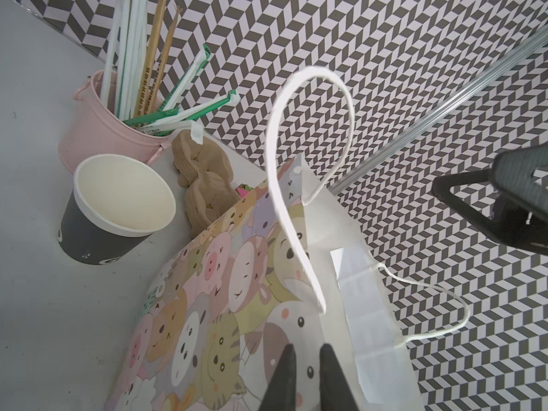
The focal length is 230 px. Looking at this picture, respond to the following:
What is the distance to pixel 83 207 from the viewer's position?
23.6 centimetres

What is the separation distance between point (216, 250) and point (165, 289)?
0.336 ft

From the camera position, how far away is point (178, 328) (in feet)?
0.673

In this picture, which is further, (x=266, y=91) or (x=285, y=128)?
(x=285, y=128)

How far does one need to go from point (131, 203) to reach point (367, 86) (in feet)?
2.158

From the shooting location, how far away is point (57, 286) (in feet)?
0.893

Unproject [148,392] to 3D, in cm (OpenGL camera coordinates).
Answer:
(-10.2, -14.3, -19.0)

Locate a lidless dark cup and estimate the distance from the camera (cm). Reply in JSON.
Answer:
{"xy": [124, 195], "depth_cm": 29.6}

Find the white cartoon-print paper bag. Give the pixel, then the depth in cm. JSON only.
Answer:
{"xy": [219, 285], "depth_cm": 18.5}

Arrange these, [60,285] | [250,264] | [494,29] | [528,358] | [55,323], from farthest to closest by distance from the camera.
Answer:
[494,29]
[528,358]
[60,285]
[55,323]
[250,264]

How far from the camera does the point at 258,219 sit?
0.625ft

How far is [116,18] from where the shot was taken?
305mm

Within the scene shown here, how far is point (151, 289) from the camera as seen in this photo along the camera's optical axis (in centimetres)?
31.9

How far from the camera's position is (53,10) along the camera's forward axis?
469mm

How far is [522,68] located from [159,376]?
1.081m

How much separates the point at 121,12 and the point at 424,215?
2.702ft

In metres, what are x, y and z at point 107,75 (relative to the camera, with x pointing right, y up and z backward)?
(-0.197, 0.145, -0.319)

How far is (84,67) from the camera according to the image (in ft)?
1.560
